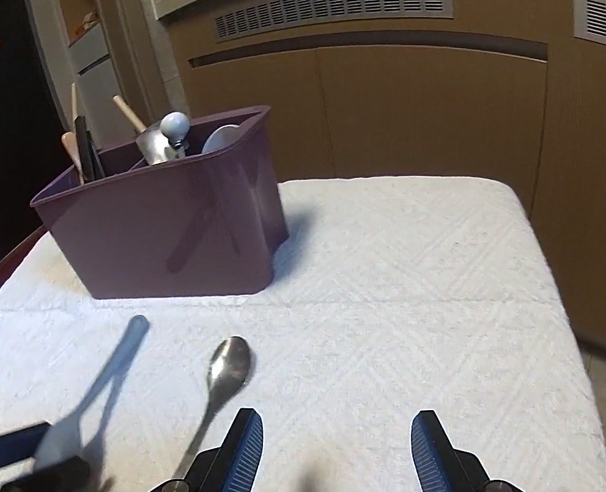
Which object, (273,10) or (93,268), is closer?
(93,268)

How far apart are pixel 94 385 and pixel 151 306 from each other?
75 millimetres

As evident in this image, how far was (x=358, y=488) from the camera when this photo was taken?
137 millimetres

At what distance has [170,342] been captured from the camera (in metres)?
0.23

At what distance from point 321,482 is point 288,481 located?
0.052 feet

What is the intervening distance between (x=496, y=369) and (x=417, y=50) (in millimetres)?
582

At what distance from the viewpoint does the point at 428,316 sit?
20.9 centimetres

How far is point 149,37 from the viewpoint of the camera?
35.05 inches

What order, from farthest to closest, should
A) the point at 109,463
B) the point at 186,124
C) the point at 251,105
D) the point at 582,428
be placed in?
the point at 251,105, the point at 186,124, the point at 109,463, the point at 582,428

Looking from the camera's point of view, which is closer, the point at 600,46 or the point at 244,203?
the point at 244,203

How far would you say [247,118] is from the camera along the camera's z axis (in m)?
0.26

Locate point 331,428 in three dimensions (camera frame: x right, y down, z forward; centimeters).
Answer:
(1.3, 8.7, 16.4)

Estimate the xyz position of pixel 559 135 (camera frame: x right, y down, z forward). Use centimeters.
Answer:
(39.8, -20.0, 48.7)

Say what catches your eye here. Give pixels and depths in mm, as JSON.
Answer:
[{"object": "cloth", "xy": [425, 283], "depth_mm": 232}, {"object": "spoon", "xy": [116, 354], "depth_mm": 235}, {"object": "metal teaspoon", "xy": [227, 375], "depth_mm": 197}, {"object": "purple caddy", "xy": [162, 222], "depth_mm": 229}]

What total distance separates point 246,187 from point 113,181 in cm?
8.5

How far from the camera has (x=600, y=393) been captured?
578mm

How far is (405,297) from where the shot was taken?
0.23m

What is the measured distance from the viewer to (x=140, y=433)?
0.18 meters
